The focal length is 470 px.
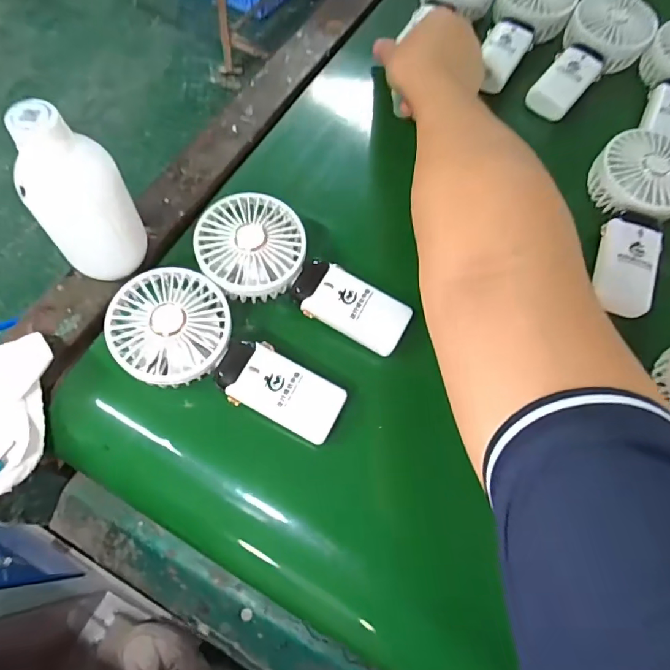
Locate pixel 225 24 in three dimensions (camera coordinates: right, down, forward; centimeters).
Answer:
(-33.6, -94.7, 138.6)

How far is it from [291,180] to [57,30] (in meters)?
1.700

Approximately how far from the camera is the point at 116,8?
1.606 meters

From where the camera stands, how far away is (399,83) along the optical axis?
0.417 meters

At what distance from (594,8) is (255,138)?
40.4 cm

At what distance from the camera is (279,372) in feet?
1.127

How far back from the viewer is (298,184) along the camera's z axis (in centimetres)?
45.5

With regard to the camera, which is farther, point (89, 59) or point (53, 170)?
point (89, 59)

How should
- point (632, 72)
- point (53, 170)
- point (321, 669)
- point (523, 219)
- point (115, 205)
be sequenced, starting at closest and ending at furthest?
point (523, 219) → point (53, 170) → point (115, 205) → point (321, 669) → point (632, 72)

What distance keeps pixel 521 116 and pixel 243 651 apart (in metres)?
0.604

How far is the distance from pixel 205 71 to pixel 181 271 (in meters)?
1.445

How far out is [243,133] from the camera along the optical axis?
461mm

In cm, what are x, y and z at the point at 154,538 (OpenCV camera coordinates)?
(-17.1, 19.1, 43.7)

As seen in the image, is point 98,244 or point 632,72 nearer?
point 98,244

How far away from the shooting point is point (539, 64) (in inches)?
20.90

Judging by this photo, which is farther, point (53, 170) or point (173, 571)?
point (173, 571)

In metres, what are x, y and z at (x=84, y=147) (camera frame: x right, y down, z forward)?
(-0.161, -0.121, 0.290)

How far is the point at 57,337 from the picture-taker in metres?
0.356

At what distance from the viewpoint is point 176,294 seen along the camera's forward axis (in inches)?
13.74

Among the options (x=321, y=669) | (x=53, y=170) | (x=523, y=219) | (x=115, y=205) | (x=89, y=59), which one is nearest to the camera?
(x=523, y=219)

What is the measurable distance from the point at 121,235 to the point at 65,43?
169.0 cm

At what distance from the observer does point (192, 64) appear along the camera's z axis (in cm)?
151.2

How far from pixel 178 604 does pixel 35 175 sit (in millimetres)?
389
